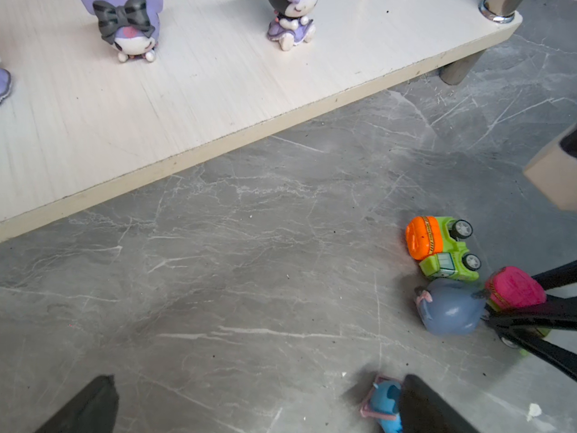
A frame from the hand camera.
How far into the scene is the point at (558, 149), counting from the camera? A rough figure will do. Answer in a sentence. The point at (558, 149) sits about 153 mm away.
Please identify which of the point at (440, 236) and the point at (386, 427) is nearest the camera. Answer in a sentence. The point at (386, 427) is nearer.
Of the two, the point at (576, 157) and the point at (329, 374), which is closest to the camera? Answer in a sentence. The point at (576, 157) is in front.
